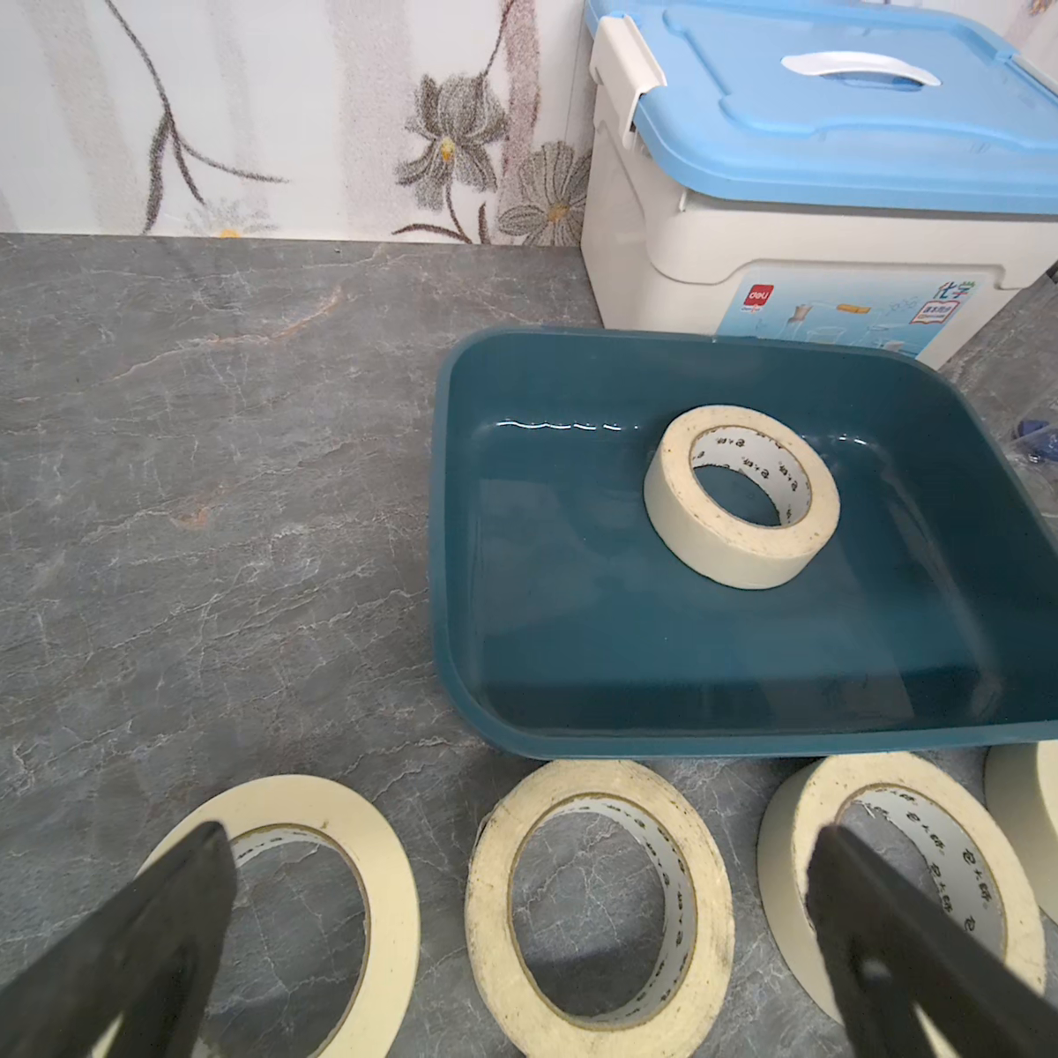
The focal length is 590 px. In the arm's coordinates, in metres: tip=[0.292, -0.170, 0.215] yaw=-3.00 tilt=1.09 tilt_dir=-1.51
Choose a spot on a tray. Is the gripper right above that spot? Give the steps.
Tray: pixel (925, 641)
Going straight down, the gripper lands at: (443, 926)
Error right in the image ≈ 0.290 m
Error up in the image ≈ 0.141 m
Image right, in the arm's axes = (cos(yaw), sin(yaw)) = (cos(-3.00), sin(-3.00)) = (-0.990, -0.141)
Image up, in the arm's axes = (-sin(yaw), cos(yaw)) = (0.141, -0.990)
Move = error right × image right + error up × image up = 0.290 × (-0.990, -0.141) + 0.141 × (0.141, -0.990) = (-0.267, -0.180) m
Goal = tip + move = (0.292, -0.170) + (-0.267, -0.180) = (0.025, -0.350) m
Length of the move = √((-0.267)² + (-0.180)²) = 0.322 m
Lined up (within 0.02 m)? 0.322 ≥ 0.02, so no
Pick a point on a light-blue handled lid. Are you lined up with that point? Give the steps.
Light-blue handled lid: pixel (772, 119)
Going straight down, the gripper lands at: (443, 926)
Error right in the image ≈ 0.147 m
Error up in the image ≈ 0.341 m
Image right, in the arm's axes = (cos(yaw), sin(yaw)) = (cos(-3.00), sin(-3.00)) = (-0.990, -0.141)
Image up, in the arm's axes = (-sin(yaw), cos(yaw)) = (0.141, -0.990)
Move = error right × image right + error up × image up = 0.147 × (-0.990, -0.141) + 0.341 × (0.141, -0.990) = (-0.097, -0.358) m
Goal = tip + move = (0.292, -0.170) + (-0.097, -0.358) = (0.195, -0.528) m
Length of the move = √((-0.097)² + (-0.358)²) = 0.371 m
Lined up (within 0.02 m)? 0.371 ≥ 0.02, so no
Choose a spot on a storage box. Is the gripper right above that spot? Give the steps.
Storage box: pixel (848, 174)
Going straight down, the gripper lands at: (443, 926)
Error right in the image ≈ 0.181 m
Error up in the image ≈ 0.303 m
Image right, in the arm's axes = (cos(yaw), sin(yaw)) = (cos(-3.00), sin(-3.00)) = (-0.990, -0.141)
Image up, in the arm's axes = (-sin(yaw), cos(yaw)) = (0.141, -0.990)
Move = error right × image right + error up × image up = 0.181 × (-0.990, -0.141) + 0.303 × (0.141, -0.990) = (-0.136, -0.325) m
Goal = tip + move = (0.292, -0.170) + (-0.136, -0.325) = (0.156, -0.495) m
Length of the move = √((-0.136)² + (-0.325)²) = 0.352 m
Lined up (within 0.02 m)? 0.352 ≥ 0.02, so no
